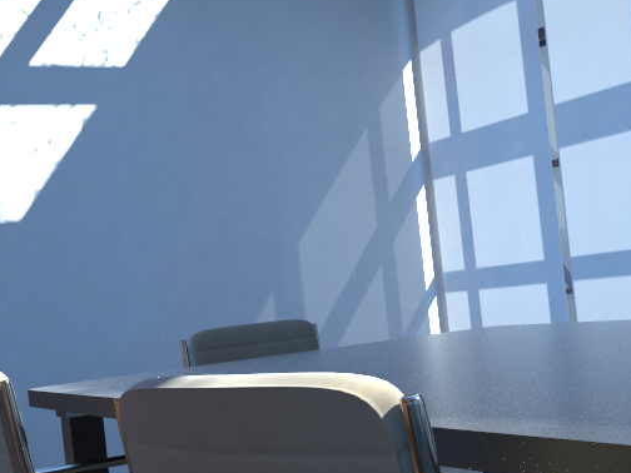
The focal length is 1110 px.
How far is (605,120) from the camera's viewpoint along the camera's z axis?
5923 millimetres

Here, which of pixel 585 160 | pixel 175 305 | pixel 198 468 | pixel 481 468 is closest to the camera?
pixel 198 468

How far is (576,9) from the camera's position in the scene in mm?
6069

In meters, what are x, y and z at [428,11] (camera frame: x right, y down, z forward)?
(0.75, -1.47, 7.32)

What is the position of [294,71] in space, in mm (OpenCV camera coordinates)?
(-127, -1042, 7107)

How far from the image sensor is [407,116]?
24.5 feet

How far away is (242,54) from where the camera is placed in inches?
273

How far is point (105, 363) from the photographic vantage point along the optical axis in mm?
6353

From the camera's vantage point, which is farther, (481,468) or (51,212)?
(51,212)

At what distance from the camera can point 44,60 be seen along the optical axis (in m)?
6.37

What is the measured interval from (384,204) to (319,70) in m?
0.96

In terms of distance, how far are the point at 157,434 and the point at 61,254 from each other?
5.15 meters

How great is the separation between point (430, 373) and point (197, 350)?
1.78 m

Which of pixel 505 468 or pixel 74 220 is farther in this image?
pixel 74 220

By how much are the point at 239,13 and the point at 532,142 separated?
1987 mm

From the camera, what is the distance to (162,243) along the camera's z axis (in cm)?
658

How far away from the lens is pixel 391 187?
7.36m

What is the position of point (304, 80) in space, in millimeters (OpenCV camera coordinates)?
(-64, -991, 7134)

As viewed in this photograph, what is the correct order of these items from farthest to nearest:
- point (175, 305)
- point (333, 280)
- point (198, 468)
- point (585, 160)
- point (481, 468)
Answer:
point (333, 280), point (175, 305), point (585, 160), point (481, 468), point (198, 468)

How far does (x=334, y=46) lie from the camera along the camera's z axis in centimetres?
726

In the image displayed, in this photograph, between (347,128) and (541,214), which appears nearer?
(541,214)

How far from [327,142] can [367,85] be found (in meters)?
0.50

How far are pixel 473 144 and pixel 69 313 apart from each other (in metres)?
2.67
